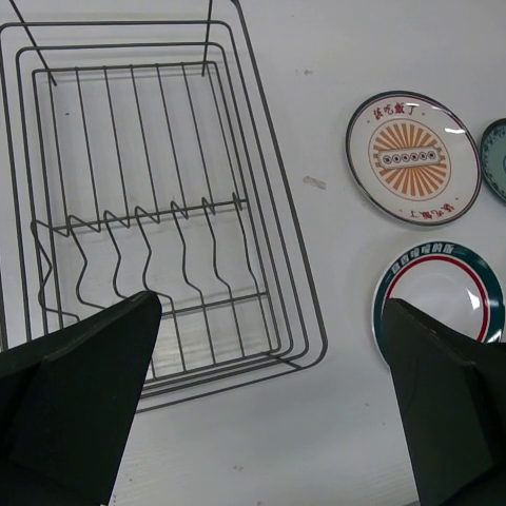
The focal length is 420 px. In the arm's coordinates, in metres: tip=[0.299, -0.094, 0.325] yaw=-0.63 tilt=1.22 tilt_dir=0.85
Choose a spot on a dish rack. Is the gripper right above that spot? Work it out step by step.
Dish rack: pixel (134, 169)
Going straight down, the gripper lands at: (211, 362)
Error right in the image ≈ -0.102 m
Error up in the image ≈ 0.214 m
Image right, in the arm's axes = (cos(yaw), sin(yaw)) = (cos(-0.63), sin(-0.63)) = (0.808, -0.589)
Image up, in the arm's axes = (-sin(yaw), cos(yaw)) = (0.589, 0.808)
Move = error right · image right + error up · image up = -0.102 · (0.808, -0.589) + 0.214 · (0.589, 0.808) = (0.044, 0.233) m
New position = tip + move = (0.299, -0.094) + (0.044, 0.233) = (0.343, 0.139) m
Length of the move = √(0.044² + 0.233²) = 0.237 m
Lined up (within 0.02 m)? 0.237 ≥ 0.02, so no
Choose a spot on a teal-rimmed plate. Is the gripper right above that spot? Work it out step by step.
Teal-rimmed plate: pixel (439, 276)
Going straight down, the gripper lands at: (211, 362)
Error right in the image ≈ 0.281 m
Error up in the image ≈ 0.113 m
Image right, in the arm's axes = (cos(yaw), sin(yaw)) = (cos(-0.63), sin(-0.63)) = (0.808, -0.589)
Image up, in the arm's axes = (-sin(yaw), cos(yaw)) = (0.589, 0.808)
Move = error right · image right + error up · image up = 0.281 · (0.808, -0.589) + 0.113 · (0.589, 0.808) = (0.294, -0.074) m
New position = tip + move = (0.299, -0.094) + (0.294, -0.074) = (0.593, -0.168) m
Length of the move = √(0.294² + (-0.074)²) = 0.303 m
Lined up (within 0.02 m)? 0.303 ≥ 0.02, so no
